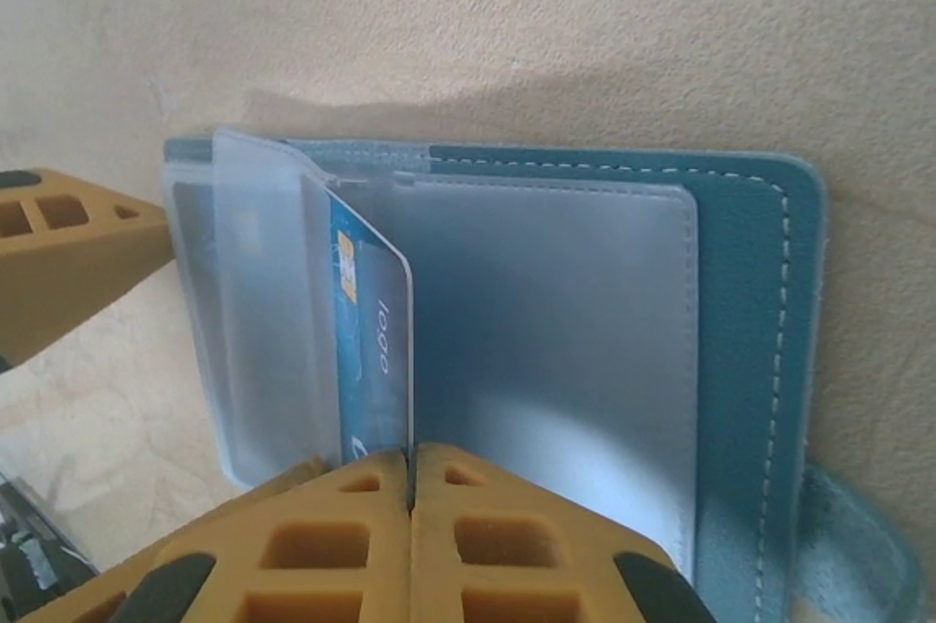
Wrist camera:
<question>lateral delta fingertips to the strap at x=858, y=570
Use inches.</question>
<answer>That's 2.3 in to the right.</answer>
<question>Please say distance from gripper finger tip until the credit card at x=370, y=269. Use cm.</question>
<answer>Looks like 3.5 cm.</answer>
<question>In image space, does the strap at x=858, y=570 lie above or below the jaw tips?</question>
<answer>In the frame, the strap at x=858, y=570 is below the jaw tips.</answer>
